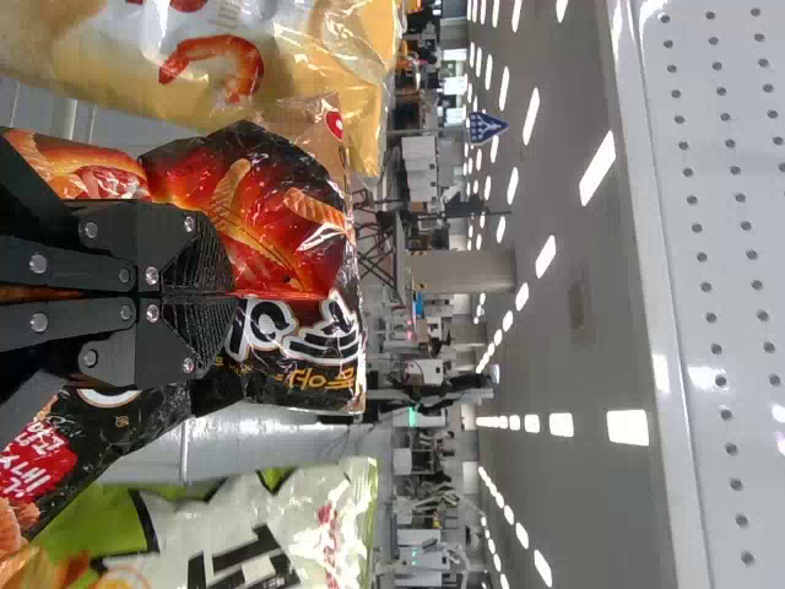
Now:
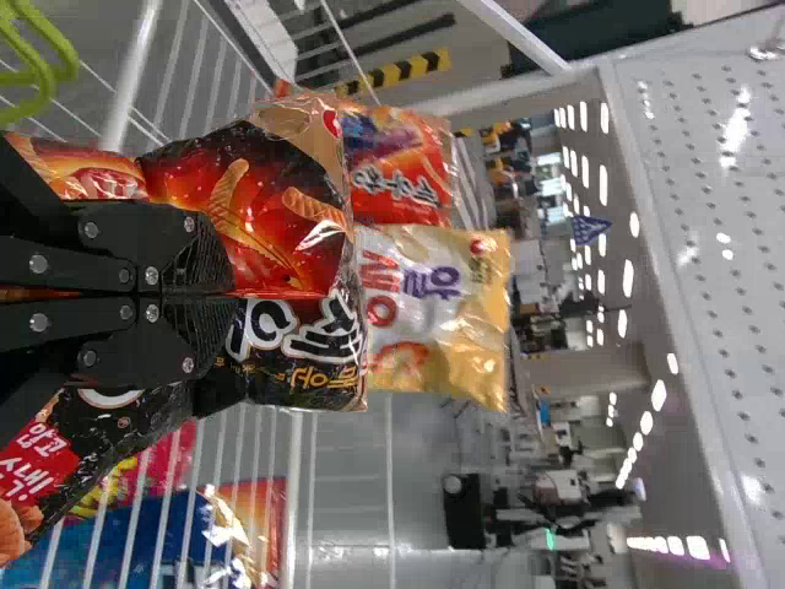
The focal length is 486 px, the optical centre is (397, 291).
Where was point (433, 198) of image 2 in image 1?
out of view
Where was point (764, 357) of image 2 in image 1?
[722, 128]
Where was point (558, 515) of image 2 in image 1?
[422, 395]
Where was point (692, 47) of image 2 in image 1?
out of view
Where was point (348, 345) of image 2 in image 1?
moved
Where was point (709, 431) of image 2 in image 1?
[644, 214]
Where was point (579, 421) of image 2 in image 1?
[450, 317]
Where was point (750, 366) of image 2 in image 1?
[703, 137]
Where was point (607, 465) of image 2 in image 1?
[468, 358]
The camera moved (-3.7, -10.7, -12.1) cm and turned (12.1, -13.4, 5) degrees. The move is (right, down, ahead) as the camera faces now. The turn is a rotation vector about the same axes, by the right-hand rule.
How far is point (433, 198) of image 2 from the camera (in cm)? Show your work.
Same point in image 1: out of view, so can't triangulate
Depth: about 49.3 cm
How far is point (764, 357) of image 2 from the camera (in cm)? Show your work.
Same point in image 1: (722, 128)
Lens distortion: small
Corrected for the turn = (722, 128) rotated by (-12.1, 13.4, -5) degrees = (878, 178)
Parallax in y = 178 - 357 = -179 px
Pixels from centre = 178 - 291 = -113 px
Depth = (focal length * move down - pixels from centre * move ahead) / parallax = (486 * (-10.7) - (-113) * (-12.1)) / (-179) = (-5200.2 - 1367.3) / (-179) = -6567.5 / (-179) = 36.7 cm
